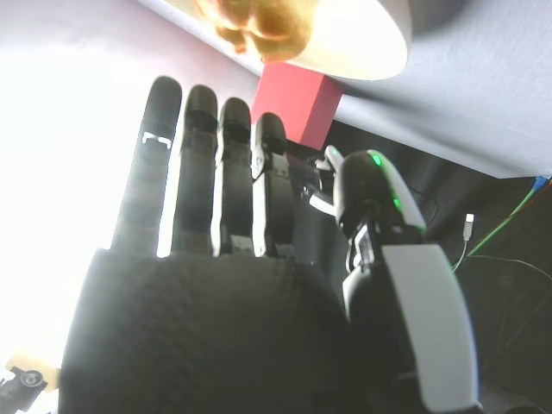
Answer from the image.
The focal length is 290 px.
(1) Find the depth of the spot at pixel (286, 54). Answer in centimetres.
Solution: I'd estimate 19.4cm.
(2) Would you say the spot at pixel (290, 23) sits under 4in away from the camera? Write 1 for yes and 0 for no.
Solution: 0
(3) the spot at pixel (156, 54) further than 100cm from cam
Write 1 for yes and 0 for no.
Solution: 0
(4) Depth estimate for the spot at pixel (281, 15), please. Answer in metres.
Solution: Depth: 0.162m.
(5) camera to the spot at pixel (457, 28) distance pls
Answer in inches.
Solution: Looks like 7.1in.
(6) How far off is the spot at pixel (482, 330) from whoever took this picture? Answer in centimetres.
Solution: About 102.4cm.
